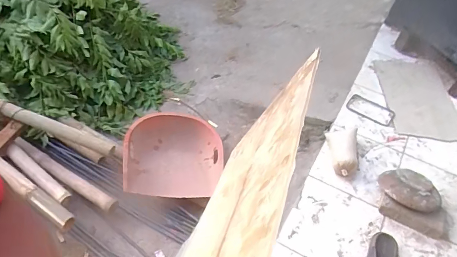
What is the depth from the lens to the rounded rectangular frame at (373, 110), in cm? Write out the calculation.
Edges: (348, 100), (393, 120)
Actual span across the view ~ 22.7 cm
Span in the image = sqrt((393 - 348)**2 + (120 - 100)**2) = 49 px
Focal length ~ 350 px
Distance = focal length * actual span / span in the image = 350 * 22.7 / 49 = 162.1 cm
